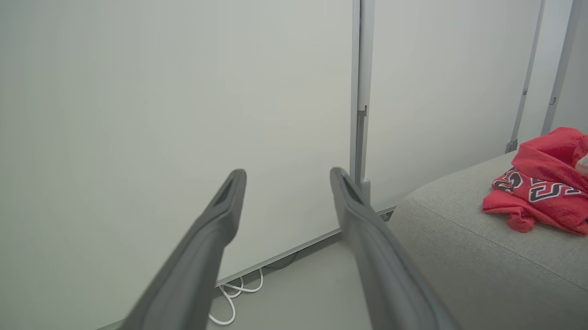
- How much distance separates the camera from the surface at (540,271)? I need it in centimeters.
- Roughly 29.4 centimeters.
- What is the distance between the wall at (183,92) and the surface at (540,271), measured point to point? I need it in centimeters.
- Roughly 67.8 centimeters.
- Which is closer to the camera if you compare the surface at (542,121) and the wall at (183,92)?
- The wall at (183,92).
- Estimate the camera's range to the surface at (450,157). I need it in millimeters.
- Roughly 1029 millimeters.
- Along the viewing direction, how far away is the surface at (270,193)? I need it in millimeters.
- Roughly 638 millimeters.
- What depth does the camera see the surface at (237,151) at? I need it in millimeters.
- Roughly 560 millimeters.
